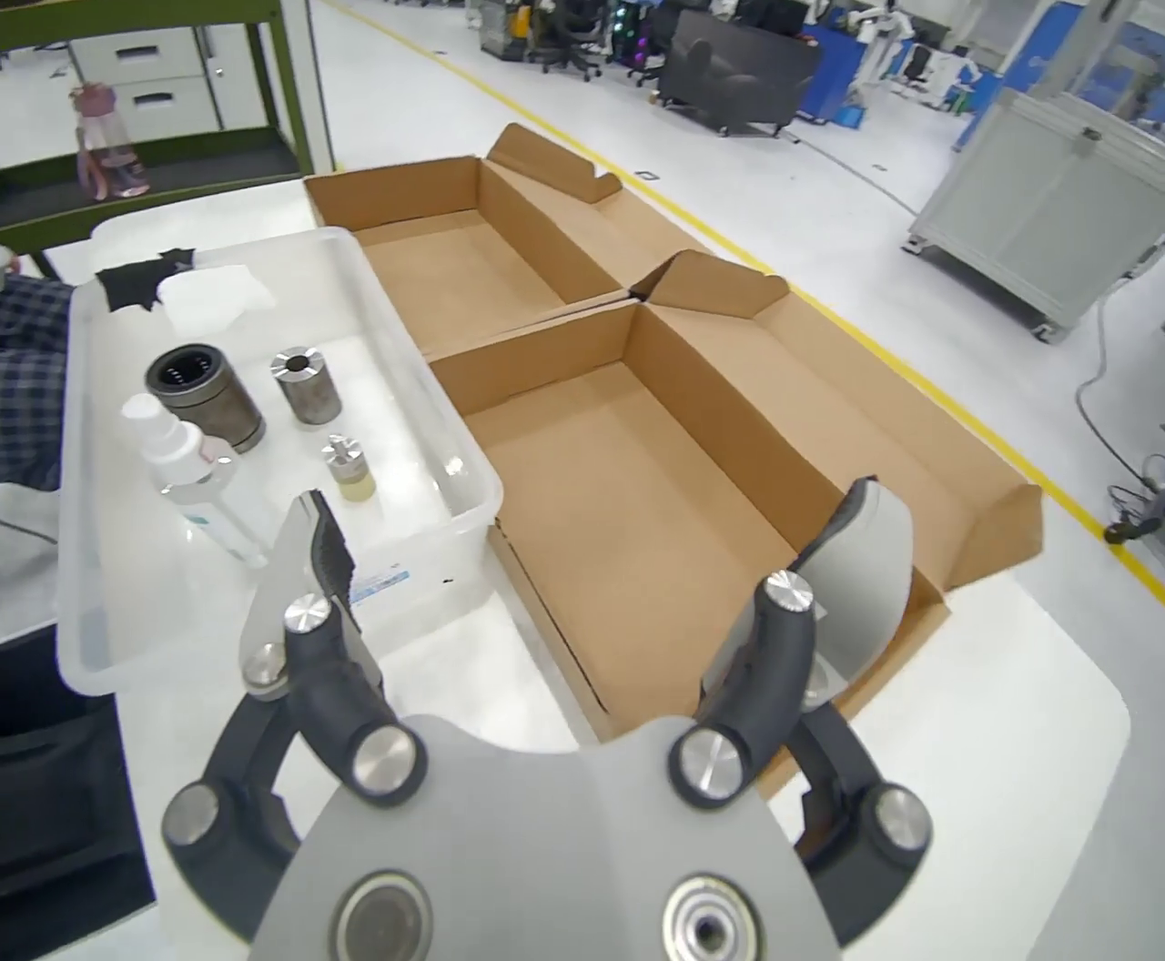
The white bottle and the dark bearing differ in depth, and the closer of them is the white bottle.
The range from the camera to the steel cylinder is 0.326 m.
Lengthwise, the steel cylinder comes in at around 0.062 m.
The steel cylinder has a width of 0.036 m.
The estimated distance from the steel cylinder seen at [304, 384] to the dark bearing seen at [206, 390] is 0.061 m.
